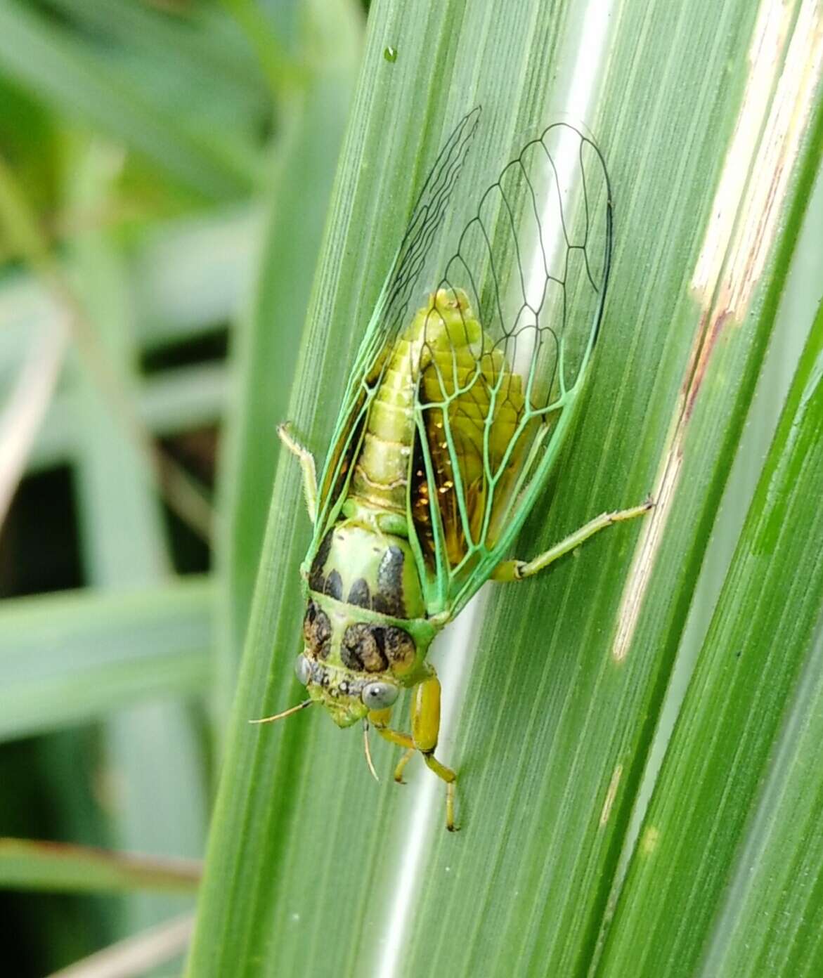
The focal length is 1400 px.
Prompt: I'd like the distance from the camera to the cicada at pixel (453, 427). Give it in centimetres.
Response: Approximately 4.8 centimetres.

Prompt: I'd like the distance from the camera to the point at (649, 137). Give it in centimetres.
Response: Approximately 4.1 centimetres.

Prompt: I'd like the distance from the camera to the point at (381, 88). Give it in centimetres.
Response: Approximately 4.2 centimetres.

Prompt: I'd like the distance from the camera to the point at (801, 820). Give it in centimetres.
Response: Approximately 3.8 centimetres.

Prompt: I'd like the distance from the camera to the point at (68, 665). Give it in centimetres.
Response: Approximately 5.7 centimetres.

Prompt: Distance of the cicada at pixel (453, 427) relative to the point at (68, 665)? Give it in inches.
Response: Straight line: 0.8 inches.

